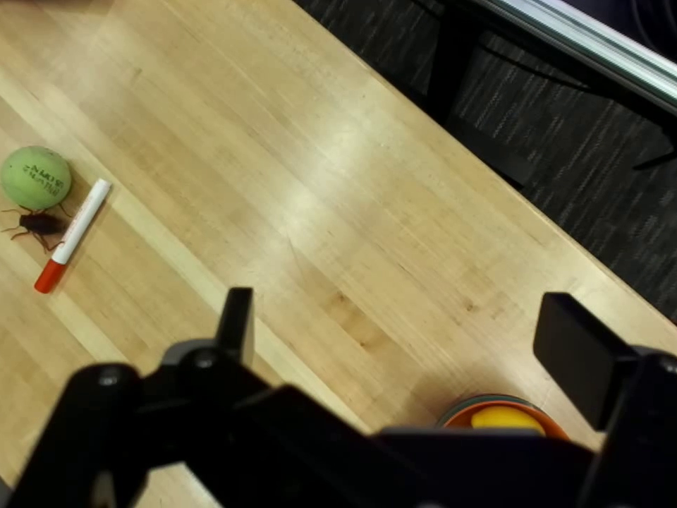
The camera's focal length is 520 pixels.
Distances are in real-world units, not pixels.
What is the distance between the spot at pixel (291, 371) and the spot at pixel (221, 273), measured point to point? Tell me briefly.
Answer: approx 12.2 cm
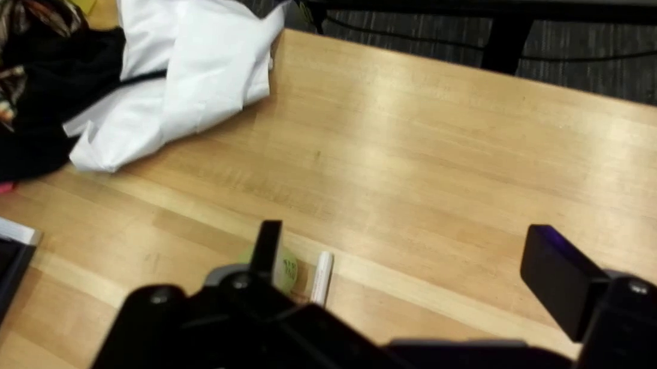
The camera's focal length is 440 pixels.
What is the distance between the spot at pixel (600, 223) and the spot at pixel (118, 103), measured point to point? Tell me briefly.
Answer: approx 57.5 cm
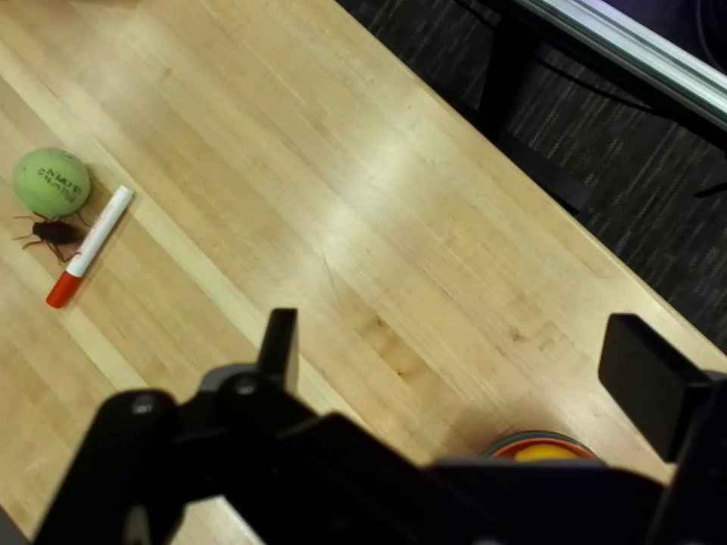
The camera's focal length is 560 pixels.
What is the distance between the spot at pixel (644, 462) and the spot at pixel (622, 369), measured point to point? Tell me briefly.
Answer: approx 38.8 cm
